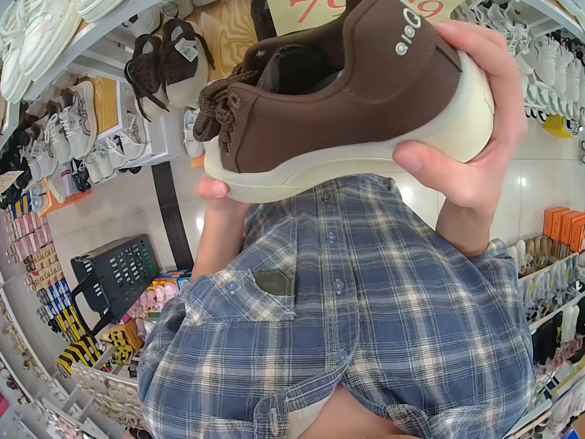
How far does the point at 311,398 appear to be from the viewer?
0.134m

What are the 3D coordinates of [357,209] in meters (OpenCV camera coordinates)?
(0.087, -0.014, 0.330)

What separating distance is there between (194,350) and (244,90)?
218 mm

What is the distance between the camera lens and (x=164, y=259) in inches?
65.07

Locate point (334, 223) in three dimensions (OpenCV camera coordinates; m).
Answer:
(0.052, 0.005, 0.306)

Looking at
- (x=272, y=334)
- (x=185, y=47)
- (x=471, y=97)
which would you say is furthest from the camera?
(x=185, y=47)

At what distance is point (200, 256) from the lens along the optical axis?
0.359 meters

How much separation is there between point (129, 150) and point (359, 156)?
103.9 cm

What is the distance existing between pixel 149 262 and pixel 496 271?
175.6 cm

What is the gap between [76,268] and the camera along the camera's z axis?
3.803 ft

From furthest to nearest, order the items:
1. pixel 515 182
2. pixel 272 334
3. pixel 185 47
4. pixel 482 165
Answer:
pixel 515 182 > pixel 185 47 > pixel 272 334 > pixel 482 165

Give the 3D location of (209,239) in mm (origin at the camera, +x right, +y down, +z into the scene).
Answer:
(-117, 27, 339)

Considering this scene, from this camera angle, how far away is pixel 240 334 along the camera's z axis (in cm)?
19.7

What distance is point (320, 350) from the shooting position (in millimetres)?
177

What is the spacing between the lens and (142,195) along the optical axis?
1554mm

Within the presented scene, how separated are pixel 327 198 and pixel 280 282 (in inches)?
6.04

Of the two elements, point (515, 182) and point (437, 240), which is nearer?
point (437, 240)

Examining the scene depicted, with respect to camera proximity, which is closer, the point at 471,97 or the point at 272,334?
the point at 471,97

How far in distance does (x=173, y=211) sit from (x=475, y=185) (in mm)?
1682

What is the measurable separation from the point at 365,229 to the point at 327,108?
217 mm

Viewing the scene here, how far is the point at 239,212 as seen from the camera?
32.3cm

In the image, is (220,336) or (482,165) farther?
(220,336)

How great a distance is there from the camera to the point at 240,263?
269mm
